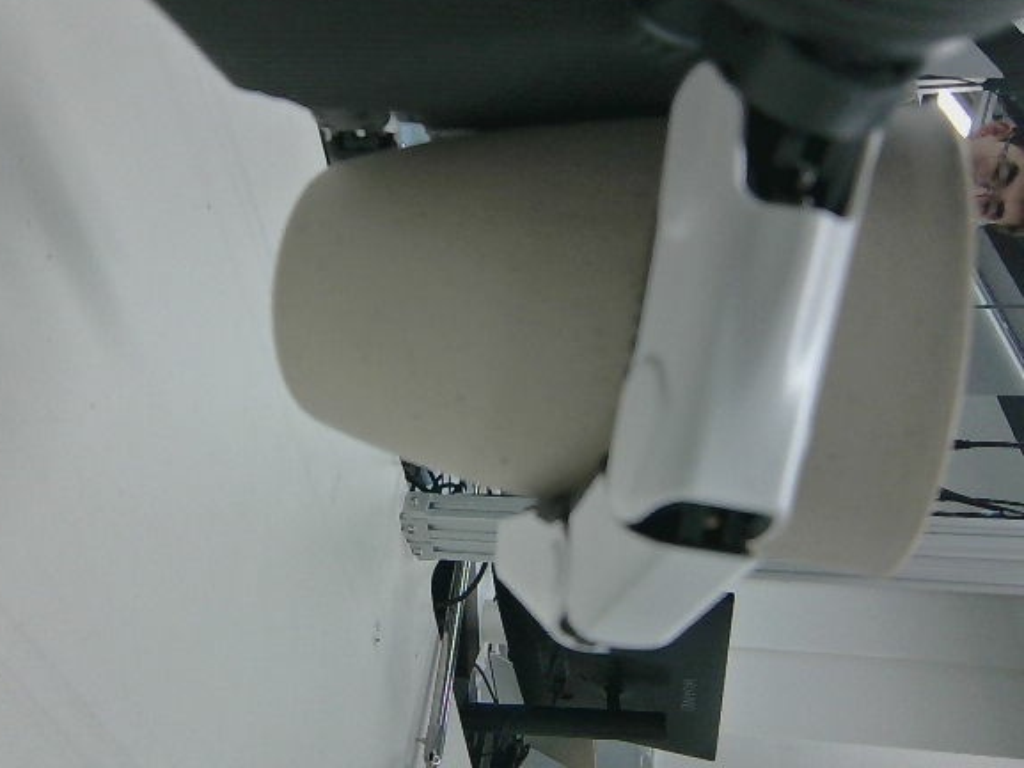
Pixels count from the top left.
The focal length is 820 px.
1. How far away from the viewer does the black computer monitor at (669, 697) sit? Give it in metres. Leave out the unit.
1.224
